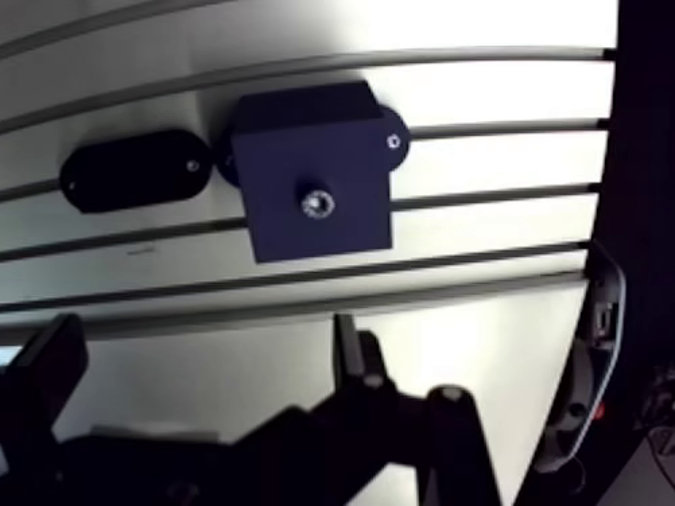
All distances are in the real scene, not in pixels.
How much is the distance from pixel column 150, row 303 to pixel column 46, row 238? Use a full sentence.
The straight-line distance between pixel column 150, row 303 and pixel column 46, row 238 is 9.4cm.
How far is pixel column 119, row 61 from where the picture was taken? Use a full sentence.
In this image, the depth of pixel column 119, row 61 is roughly 27.3cm.
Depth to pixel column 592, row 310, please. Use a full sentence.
The estimated depth of pixel column 592, row 310 from the camera is 40.1cm.
